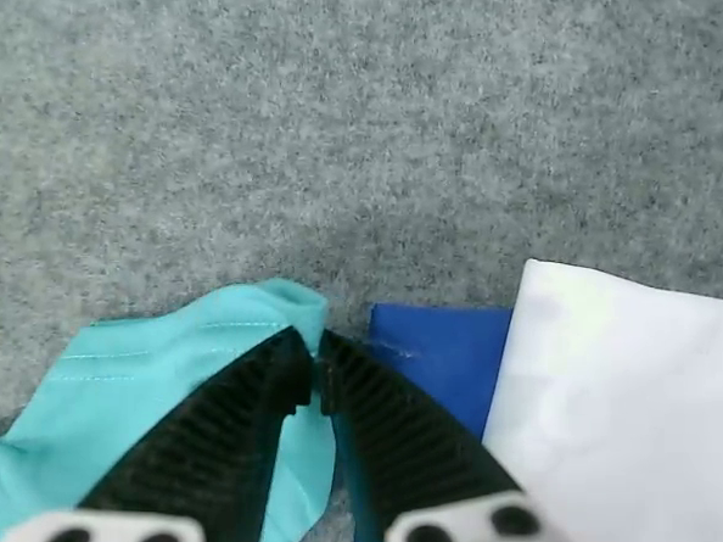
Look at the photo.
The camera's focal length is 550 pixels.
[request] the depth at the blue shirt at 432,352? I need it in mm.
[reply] I'd estimate 169 millimeters.
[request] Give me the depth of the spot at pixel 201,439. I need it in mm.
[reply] It's 95 millimeters away.
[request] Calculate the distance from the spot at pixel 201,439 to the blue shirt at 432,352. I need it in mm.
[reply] About 89 millimeters apart.
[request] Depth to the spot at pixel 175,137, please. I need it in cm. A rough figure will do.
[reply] Close to 17 centimeters.
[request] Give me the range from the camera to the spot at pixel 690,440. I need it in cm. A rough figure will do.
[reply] That's 16 centimeters.
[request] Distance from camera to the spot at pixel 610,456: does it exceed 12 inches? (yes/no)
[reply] no
